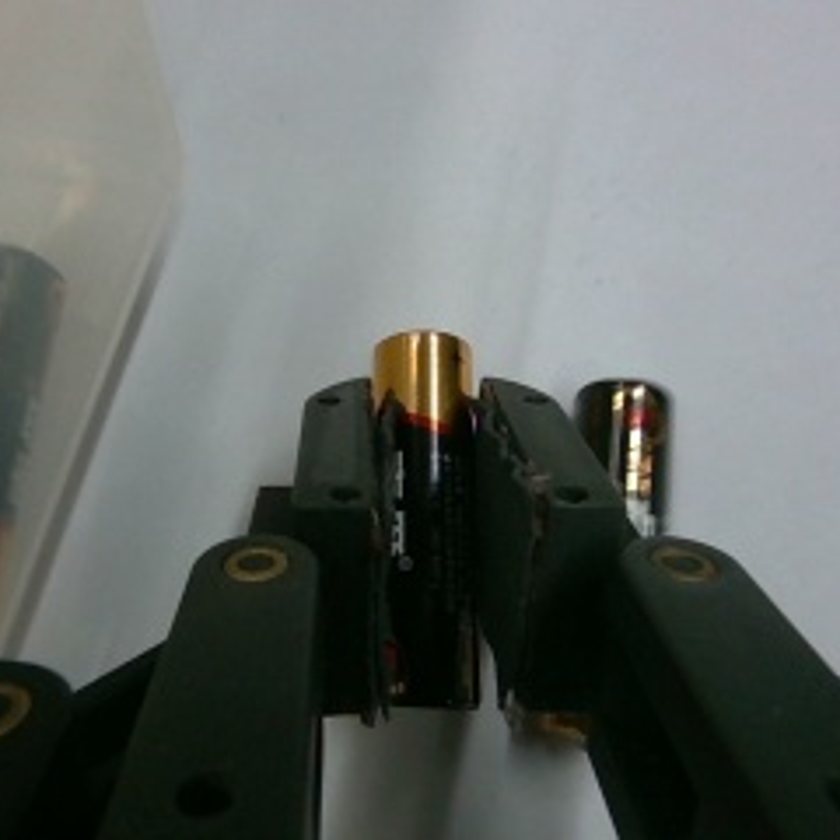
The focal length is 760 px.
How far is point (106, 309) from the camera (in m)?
0.132
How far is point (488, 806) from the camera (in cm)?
10.1
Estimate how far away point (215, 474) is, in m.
0.120
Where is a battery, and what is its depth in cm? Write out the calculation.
Location: (421, 358)
Opposite edges: (419, 330), (436, 704)
Size in pixels = sqrt((436 - 419)^2 + (704 - 330)^2) = 374 px
Physical size: about 4.7 cm
Distance from the camera = focal length * physical size / size in pixels = 760 * 4.7 / 374 = 9.6 cm
